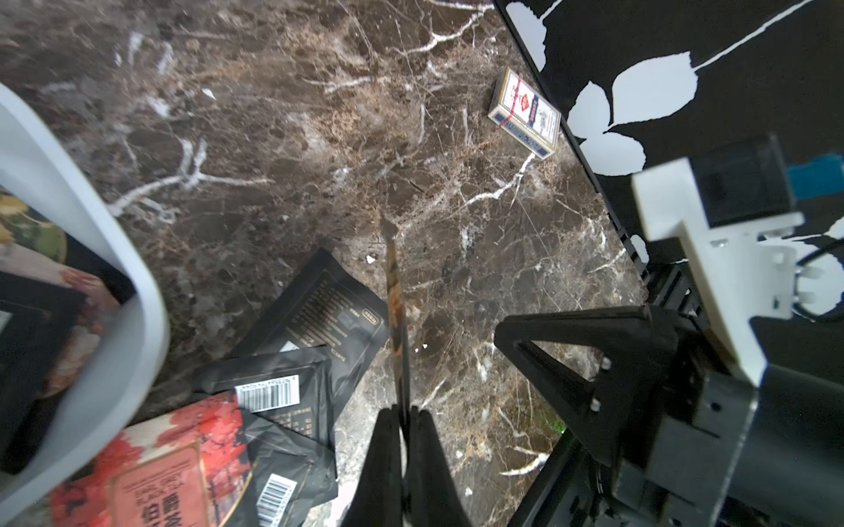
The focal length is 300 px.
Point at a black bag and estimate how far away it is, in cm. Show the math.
Pixel: (326, 310)
Endpoints: (275, 301), (371, 362)
Apparent size = sqrt((371 - 275)^2 + (362 - 301)^2) = 114 px
Actual size ≈ 7.7 cm
Distance from the camera = focal length * actual size / apparent size = 300 * 7.7 / 114 = 20.3 cm
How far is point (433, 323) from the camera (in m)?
0.25
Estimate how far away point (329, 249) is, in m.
0.22
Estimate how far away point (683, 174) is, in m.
0.12
